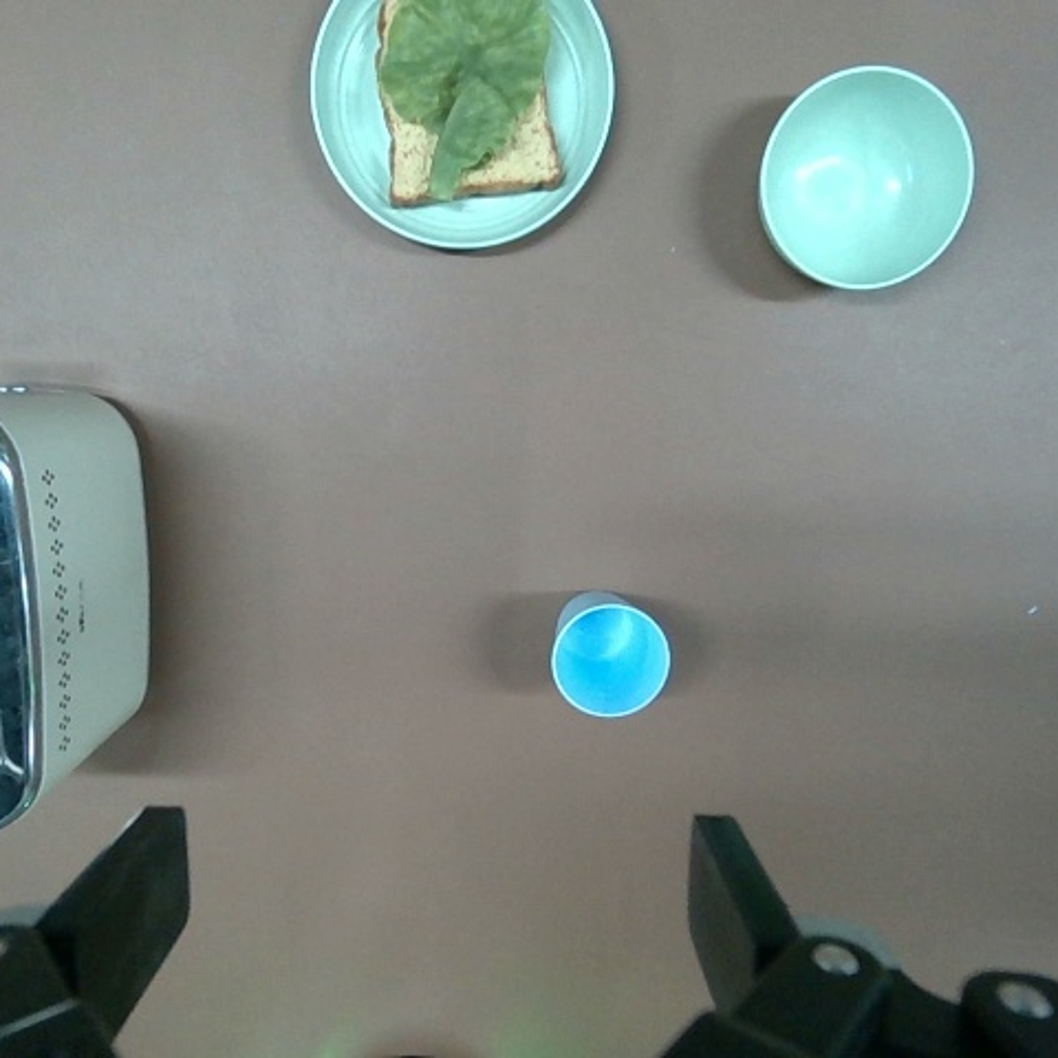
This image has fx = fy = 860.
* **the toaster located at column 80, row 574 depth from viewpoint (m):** 0.509
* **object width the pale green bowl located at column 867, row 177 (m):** 0.134
